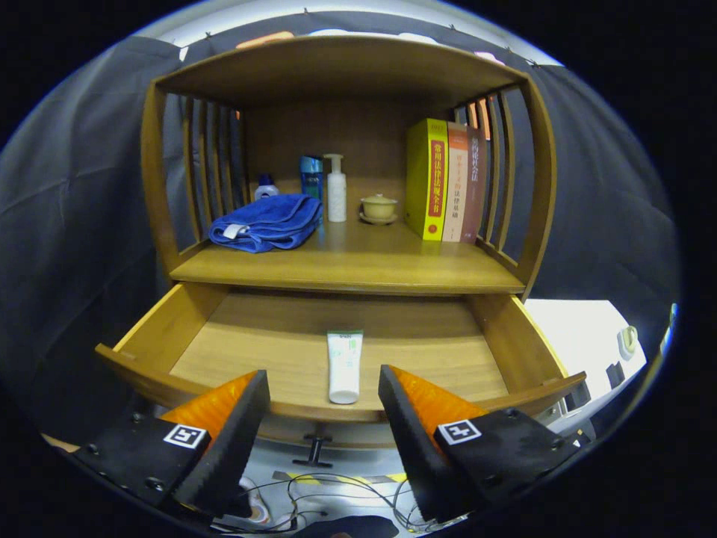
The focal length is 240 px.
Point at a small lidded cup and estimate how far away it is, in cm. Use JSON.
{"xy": [379, 207], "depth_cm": 53.7}
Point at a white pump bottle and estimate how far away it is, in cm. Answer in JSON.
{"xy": [335, 188], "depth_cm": 56.6}
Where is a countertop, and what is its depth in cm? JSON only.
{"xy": [355, 265], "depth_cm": 35.9}
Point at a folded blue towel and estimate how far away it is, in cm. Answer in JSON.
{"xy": [267, 223], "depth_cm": 41.0}
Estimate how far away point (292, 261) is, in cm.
37.5
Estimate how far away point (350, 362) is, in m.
0.309
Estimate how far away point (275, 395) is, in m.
0.269
